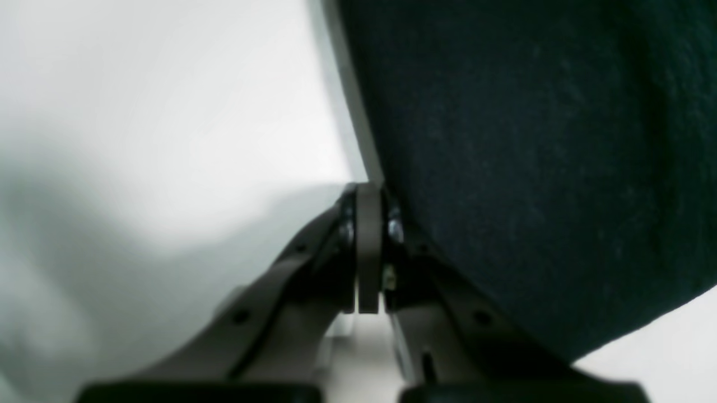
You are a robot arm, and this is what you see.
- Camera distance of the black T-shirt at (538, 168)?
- 0.134m
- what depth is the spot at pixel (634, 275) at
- 0.137m
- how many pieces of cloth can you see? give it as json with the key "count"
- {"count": 1}
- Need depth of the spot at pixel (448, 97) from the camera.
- 0.128m
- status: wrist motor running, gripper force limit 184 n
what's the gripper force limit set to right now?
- the gripper force limit is 184 n.
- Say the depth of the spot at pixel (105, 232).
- 0.122m
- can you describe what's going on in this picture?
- a dark piece of fabric is spread over a pale, smooth surface, filling much of the right side. a black gripper reaches in from the bottom with its tips near the fabric's edge, and there are soft shadows on the left.
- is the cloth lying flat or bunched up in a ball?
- mostly lying flat
